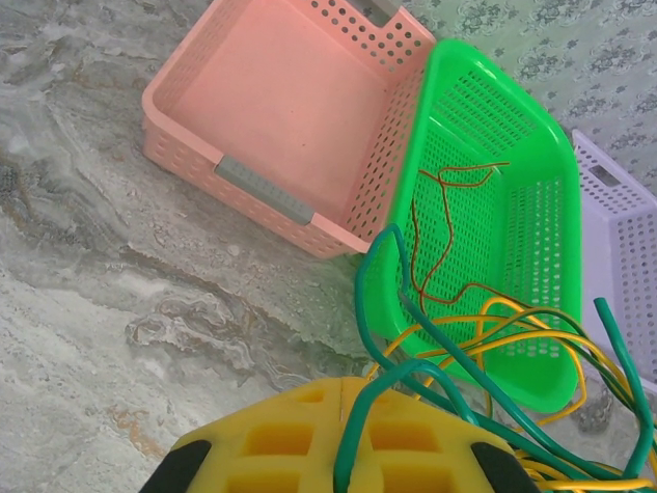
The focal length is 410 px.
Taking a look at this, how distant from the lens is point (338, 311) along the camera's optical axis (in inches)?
15.87

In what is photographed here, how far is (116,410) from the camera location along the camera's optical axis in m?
0.290

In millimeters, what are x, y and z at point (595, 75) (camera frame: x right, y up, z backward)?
(366, 235, -547)

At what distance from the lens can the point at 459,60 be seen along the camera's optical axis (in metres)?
0.468

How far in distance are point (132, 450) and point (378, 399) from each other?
28.4 cm

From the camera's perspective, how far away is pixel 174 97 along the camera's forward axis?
34.9 centimetres

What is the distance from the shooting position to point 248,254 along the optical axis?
0.371 meters

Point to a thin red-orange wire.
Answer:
(450, 228)

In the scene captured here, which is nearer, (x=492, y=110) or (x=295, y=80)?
(x=295, y=80)

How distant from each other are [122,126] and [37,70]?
7.1 centimetres

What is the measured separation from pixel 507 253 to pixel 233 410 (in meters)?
0.395

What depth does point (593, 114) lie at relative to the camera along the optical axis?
609 millimetres

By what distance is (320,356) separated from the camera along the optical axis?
0.381 m

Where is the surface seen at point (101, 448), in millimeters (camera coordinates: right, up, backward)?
(-157, -139, -279)

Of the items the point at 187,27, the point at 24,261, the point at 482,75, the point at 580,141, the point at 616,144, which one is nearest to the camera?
the point at 24,261

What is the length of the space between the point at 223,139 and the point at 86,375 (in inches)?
8.93

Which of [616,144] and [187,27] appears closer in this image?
[187,27]

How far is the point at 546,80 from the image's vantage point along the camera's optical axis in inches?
22.39
